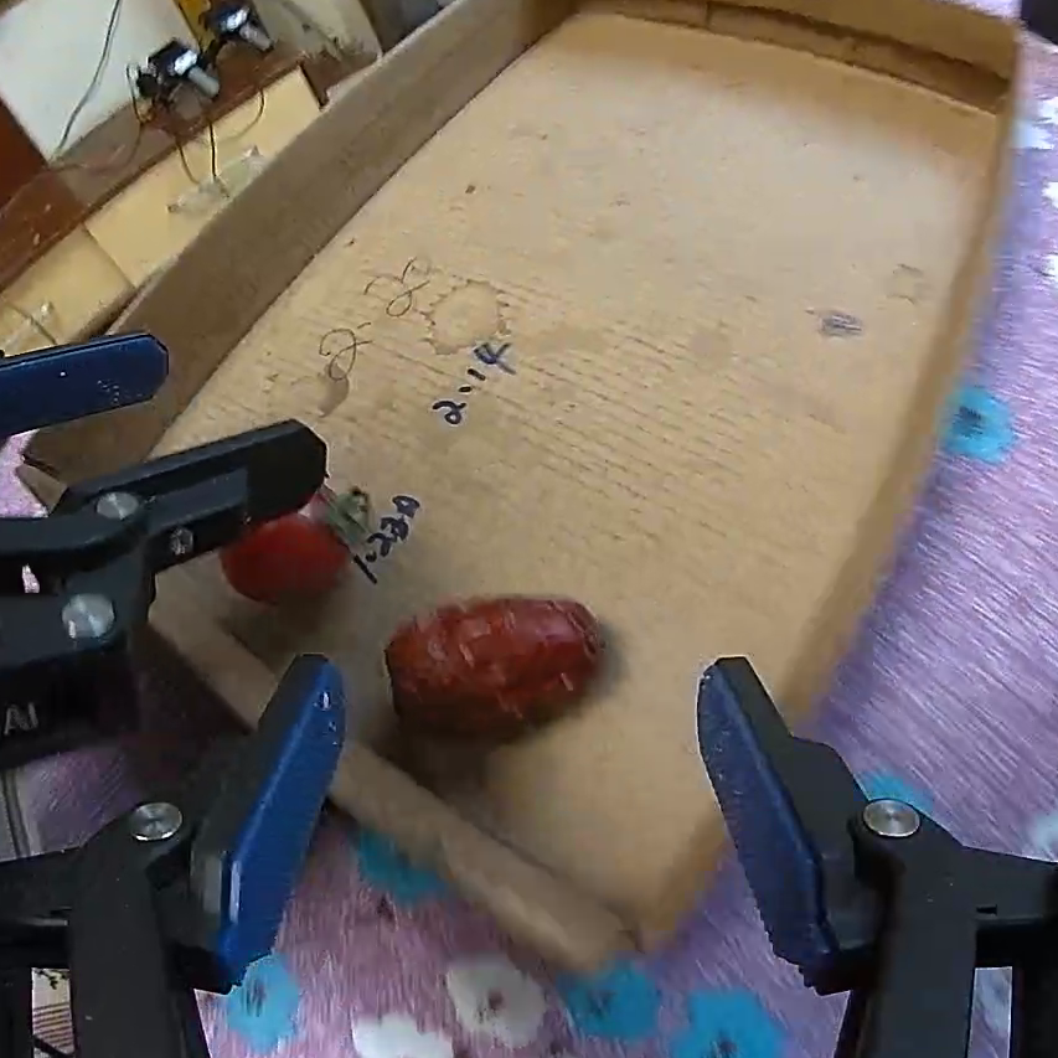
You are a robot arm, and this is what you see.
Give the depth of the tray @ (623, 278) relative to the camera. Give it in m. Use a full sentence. The estimated depth of the tray @ (623, 278) from the camera is 0.213 metres.
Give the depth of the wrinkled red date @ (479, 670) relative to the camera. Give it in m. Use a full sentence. The estimated depth of the wrinkled red date @ (479, 670) from the camera is 0.144 metres.
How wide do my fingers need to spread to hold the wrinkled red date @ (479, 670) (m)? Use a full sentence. The real-world width of the wrinkled red date @ (479, 670) is close to 0.028 metres.
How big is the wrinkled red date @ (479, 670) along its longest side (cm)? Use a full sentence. The physical length of the wrinkled red date @ (479, 670) comes to roughly 4.2 centimetres.
